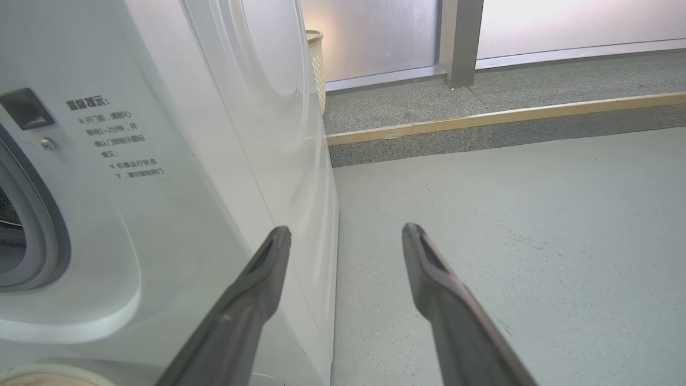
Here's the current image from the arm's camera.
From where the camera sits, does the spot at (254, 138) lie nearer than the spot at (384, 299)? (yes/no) yes
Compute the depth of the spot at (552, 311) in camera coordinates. ~495 millimeters
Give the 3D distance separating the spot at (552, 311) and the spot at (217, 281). ~563 millimeters
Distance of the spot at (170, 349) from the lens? ~311 millimeters
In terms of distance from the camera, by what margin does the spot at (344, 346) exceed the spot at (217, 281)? ~268 millimeters
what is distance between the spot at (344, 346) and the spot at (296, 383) ~130 millimeters
